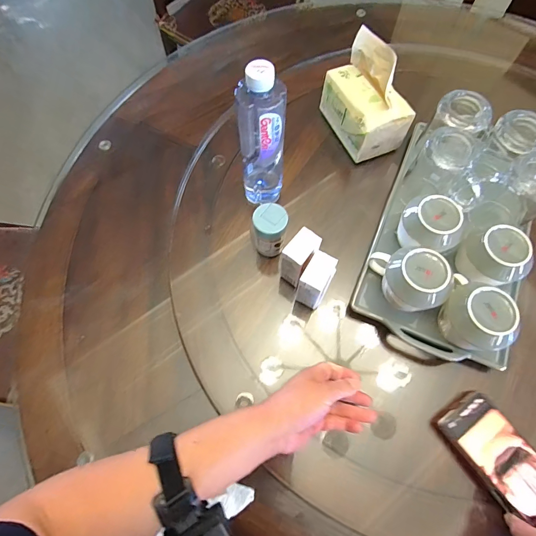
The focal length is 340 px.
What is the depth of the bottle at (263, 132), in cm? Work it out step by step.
Edge pixels: (259, 58), (259, 204)
Real size ≈ 20.6 cm
Apparent size = 204 − 58 = 146 px
Depth = focal length × real size ÷ apparent size = 340 × 20.6 ÷ 146 = 48.0 cm
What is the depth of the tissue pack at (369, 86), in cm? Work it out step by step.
Edge pixels: (363, 24), (355, 163)
Real size ≈ 23.4 cm
Apparent size = √((363 − 355)² + (163 − 24)²) = 139 px
Depth = focal length × real size ÷ apparent size = 340 × 23.4 ÷ 139 = 57.2 cm
